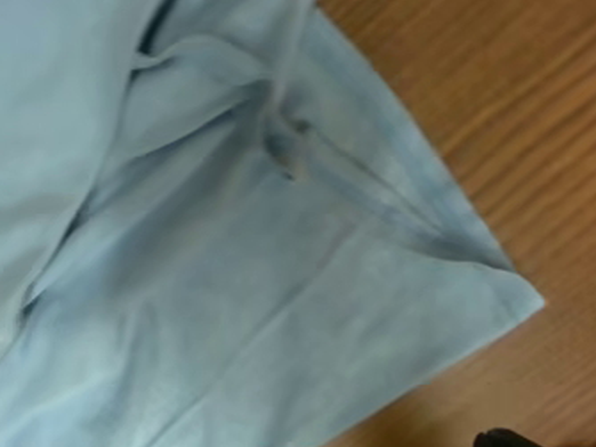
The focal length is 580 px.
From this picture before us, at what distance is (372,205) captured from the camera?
0.28 metres

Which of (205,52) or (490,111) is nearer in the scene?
(205,52)

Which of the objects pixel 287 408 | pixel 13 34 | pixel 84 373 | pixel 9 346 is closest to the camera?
pixel 13 34

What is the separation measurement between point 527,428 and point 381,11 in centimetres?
23.3

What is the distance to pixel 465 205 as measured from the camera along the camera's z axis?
0.948ft

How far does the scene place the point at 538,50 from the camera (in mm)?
274

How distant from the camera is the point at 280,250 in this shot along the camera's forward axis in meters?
0.28

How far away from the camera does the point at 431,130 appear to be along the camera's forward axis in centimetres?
27.6

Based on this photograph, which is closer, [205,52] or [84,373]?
[205,52]

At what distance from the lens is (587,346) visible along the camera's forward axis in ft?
1.06

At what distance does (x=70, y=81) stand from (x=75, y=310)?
4.33 inches

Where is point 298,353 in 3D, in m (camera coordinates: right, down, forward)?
(-0.001, 0.067, 0.299)

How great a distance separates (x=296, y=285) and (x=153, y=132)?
101 mm

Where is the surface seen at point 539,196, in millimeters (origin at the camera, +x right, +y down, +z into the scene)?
(111, -12, 295)

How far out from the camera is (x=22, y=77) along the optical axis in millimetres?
236

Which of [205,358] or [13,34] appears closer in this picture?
[13,34]

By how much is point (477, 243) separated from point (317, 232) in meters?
0.08

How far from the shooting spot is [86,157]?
0.823ft

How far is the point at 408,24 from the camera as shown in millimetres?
261

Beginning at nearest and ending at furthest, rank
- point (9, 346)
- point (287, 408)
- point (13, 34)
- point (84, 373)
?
point (13, 34) < point (9, 346) < point (84, 373) < point (287, 408)

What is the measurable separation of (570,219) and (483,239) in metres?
0.04

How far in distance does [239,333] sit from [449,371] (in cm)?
11.2

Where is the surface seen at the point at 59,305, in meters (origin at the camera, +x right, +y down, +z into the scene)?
(-0.117, 0.040, 0.269)
